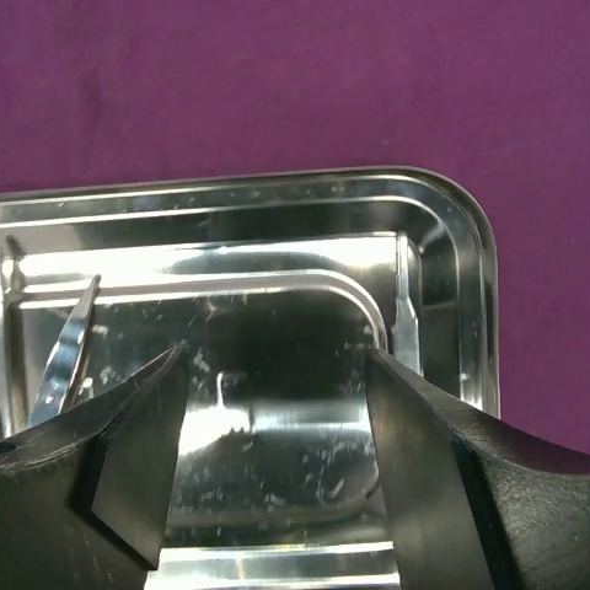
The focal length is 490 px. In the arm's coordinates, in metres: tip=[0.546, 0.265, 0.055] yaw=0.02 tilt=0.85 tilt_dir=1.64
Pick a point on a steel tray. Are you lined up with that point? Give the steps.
Steel tray: at (279, 275)
Spot straight below the gripper: (280, 349)
Error right in the image ≈ 0.000 m
Error up in the image ≈ 0.027 m
Image right, in the arm's axes = (cos(yaw), sin(yaw)) = (cos(0.02), sin(0.02)) = (1.000, 0.020)
Image up, in the arm's axes = (-sin(yaw), cos(yaw)) = (-0.020, 1.000)
Move = error right × image right + error up × image up = 0.000 × (1.000, 0.020) + 0.027 × (-0.020, 1.000) = (-0.001, 0.027) m
Target = tip + move = (0.546, 0.265) + (-0.001, 0.027) = (0.545, 0.292) m
Length of the move = √((-0.001)² + 0.027²) = 0.027 m
Lined up (within 0.02 m)? 0.027 ≥ 0.02, so no
